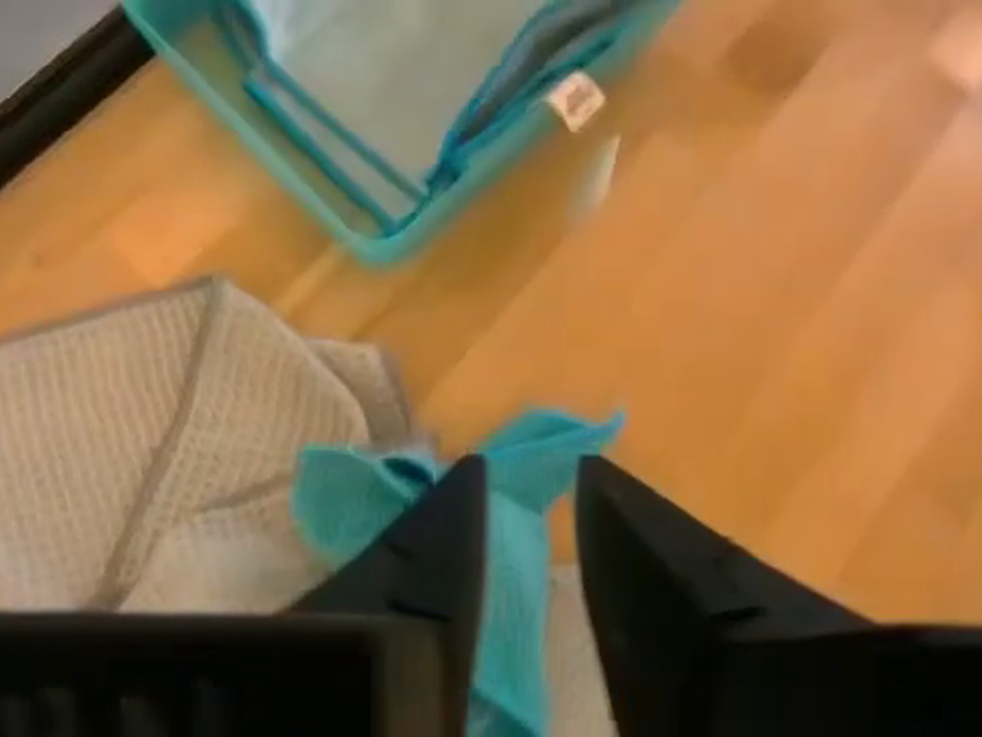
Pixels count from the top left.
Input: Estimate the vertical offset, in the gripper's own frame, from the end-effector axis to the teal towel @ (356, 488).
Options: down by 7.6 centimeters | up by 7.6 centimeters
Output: down by 7.6 centimeters
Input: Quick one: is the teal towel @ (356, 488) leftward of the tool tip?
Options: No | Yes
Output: Yes
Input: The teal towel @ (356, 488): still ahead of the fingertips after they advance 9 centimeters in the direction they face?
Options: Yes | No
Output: Yes
